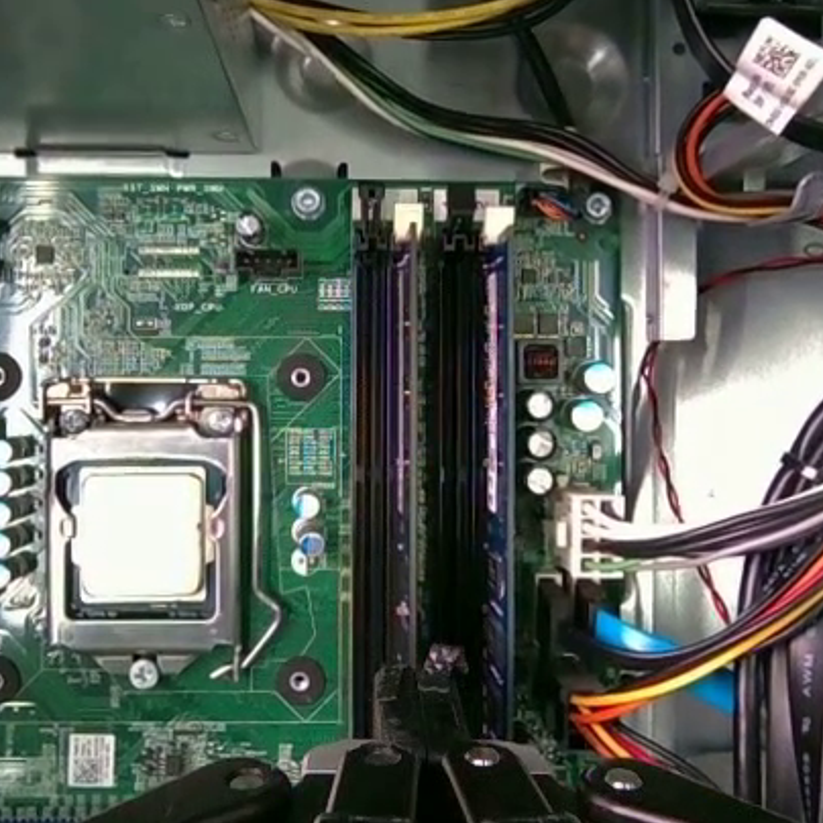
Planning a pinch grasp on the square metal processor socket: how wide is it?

around 3 centimetres

